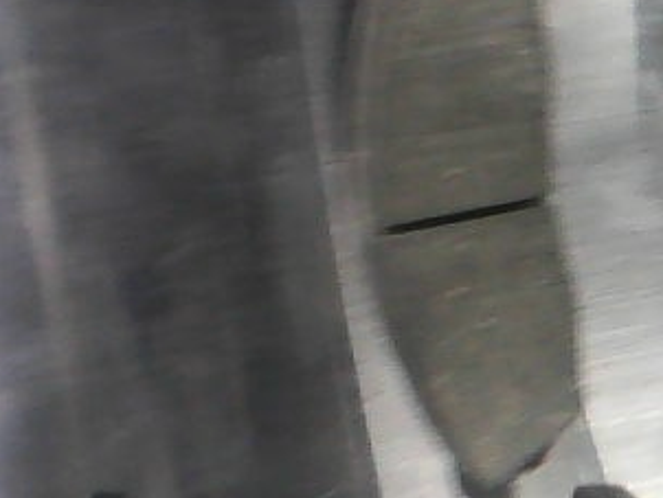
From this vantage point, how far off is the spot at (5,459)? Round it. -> 19 cm
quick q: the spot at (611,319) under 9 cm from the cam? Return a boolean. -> False
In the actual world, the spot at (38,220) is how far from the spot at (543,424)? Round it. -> 10 cm
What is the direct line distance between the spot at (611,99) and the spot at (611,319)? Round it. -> 4 cm
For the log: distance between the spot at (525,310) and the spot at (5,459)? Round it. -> 10 cm
